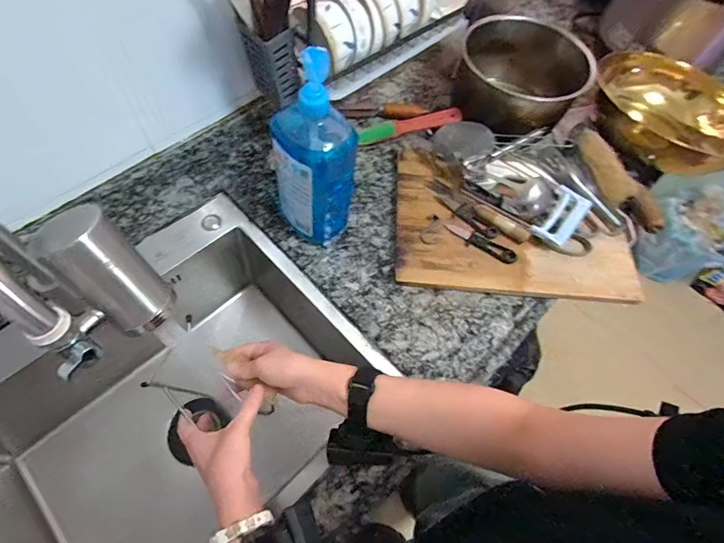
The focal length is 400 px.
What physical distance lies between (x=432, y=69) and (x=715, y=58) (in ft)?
1.81

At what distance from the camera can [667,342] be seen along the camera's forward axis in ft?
4.63

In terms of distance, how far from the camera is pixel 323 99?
0.46 meters

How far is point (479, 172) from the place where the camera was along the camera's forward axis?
657 millimetres

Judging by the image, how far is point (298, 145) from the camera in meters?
0.48

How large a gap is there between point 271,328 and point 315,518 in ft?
1.23

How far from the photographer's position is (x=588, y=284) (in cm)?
61.4

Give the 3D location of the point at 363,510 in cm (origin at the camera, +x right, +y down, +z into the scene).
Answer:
(0.1, 28.8, 48.1)

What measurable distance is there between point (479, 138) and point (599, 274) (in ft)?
0.94

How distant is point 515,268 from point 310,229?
0.32 m

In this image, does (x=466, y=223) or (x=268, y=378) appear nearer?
(x=268, y=378)

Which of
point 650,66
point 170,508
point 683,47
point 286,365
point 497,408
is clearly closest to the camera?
point 497,408

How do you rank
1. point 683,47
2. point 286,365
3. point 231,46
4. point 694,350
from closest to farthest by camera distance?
point 286,365
point 231,46
point 683,47
point 694,350

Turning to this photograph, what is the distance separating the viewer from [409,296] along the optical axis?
61.7 centimetres

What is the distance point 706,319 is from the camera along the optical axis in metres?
1.38

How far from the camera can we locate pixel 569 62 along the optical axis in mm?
707

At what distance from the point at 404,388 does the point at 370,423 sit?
52 mm

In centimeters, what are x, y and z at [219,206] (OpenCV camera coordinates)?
(-24.3, -11.1, 66.1)

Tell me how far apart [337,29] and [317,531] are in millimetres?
661

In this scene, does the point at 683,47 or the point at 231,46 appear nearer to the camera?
the point at 231,46

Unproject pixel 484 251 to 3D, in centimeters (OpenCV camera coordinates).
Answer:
(19.1, -3.1, 63.5)

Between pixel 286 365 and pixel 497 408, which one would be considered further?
pixel 286 365

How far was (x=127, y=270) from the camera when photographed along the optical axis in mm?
318
